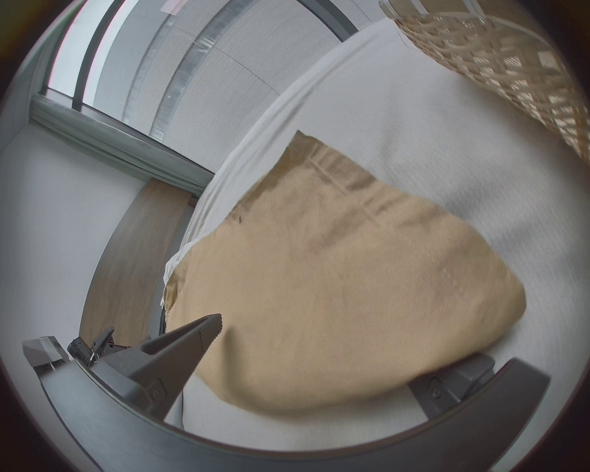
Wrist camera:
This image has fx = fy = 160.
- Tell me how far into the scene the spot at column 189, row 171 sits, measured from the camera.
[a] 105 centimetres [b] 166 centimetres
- a
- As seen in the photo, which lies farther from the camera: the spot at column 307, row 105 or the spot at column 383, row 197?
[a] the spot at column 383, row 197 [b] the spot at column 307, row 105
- b
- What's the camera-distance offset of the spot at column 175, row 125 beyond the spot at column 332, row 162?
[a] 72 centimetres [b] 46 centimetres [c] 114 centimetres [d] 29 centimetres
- a
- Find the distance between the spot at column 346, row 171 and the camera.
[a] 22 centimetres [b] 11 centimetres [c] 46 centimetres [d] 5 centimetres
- b
